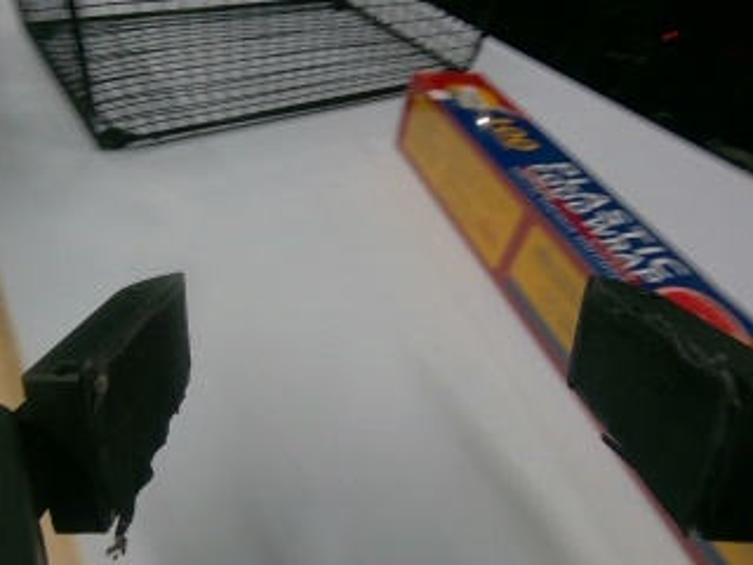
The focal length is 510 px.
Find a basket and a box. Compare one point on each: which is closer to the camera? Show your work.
Basket: at (175, 67), depth: about 40.4 cm
Box: at (551, 231), depth: about 22.9 cm
Comparison: 22.9 < 40.4
Closer: box
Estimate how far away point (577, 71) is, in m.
1.70
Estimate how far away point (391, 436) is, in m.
0.20
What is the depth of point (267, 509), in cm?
17.9
